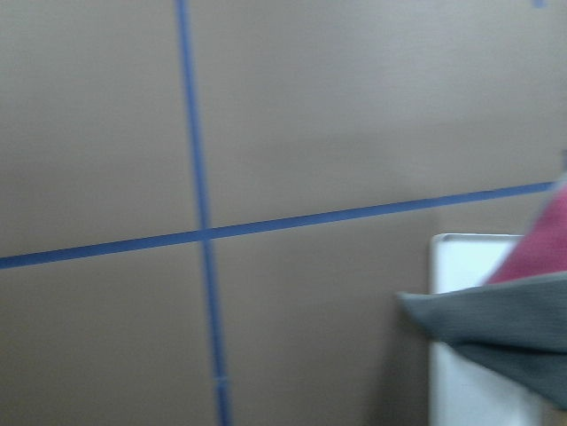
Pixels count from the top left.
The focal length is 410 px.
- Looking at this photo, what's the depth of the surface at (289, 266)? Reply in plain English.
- In camera coordinates, the surface at (289, 266) has a depth of 39.8 cm.
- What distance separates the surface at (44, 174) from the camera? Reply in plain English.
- The surface at (44, 174) lies at roughly 37.4 cm from the camera.
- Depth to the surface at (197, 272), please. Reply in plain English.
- Measured from the camera, the surface at (197, 272) is 38.5 cm away.
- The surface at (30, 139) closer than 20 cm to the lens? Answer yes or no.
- no
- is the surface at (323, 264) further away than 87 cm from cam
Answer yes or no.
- no
